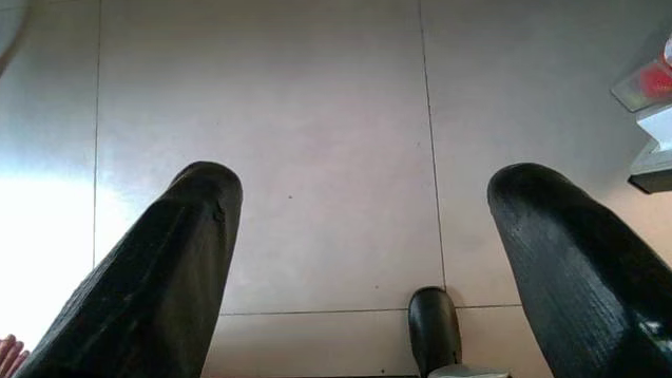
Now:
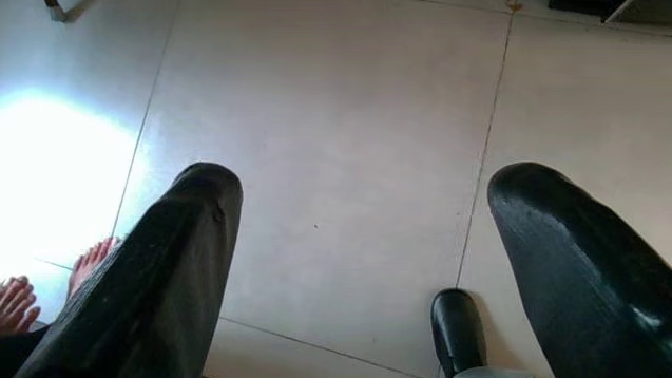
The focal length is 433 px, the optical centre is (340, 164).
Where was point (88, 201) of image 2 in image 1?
[59, 245]
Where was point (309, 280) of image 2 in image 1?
[298, 251]
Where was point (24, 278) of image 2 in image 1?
[11, 336]
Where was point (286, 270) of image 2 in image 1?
[273, 249]
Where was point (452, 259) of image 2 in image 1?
[425, 188]
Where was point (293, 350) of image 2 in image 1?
[302, 323]
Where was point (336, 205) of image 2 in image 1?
[303, 172]
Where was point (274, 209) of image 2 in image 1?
[246, 195]
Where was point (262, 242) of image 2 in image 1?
[243, 230]
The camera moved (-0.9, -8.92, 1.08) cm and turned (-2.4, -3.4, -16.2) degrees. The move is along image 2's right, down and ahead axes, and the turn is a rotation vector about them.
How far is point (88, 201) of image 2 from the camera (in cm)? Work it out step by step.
Match in image 1: (59, 245)
Lens distortion: small
Corrected for the turn = (59, 245) rotated by (2.4, 3.4, 16.2) degrees = (86, 149)
Shift in y = 149 − 201 = -52 px
Pixels from centre = 149 − 164 = -15 px
Depth = (focal length × move down − pixels from centre × move ahead) / shift = (433 × (-8.92) − (-15) × 1.08) / (-52) = (-3862.36 − (-16.2)) / (-52) = -3846.16 / (-52) = 74.0 cm
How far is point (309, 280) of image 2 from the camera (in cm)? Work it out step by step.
Match in image 1: (298, 251)
Lens distortion: small
Corrected for the turn = (298, 251) rotated by (2.4, 3.4, 16.2) degrees = (304, 221)
Shift in y = 221 − 280 = -59 px
Pixels from centre = 221 − 164 = 57 px
Depth = (focal length × move down − pixels from centre × move ahead) / shift = (433 × (-8.92) − 57 × 1.08) / (-59) = (-3862.36 − 61.56) / (-59) = -3923.92 / (-59) = 66.5 cm
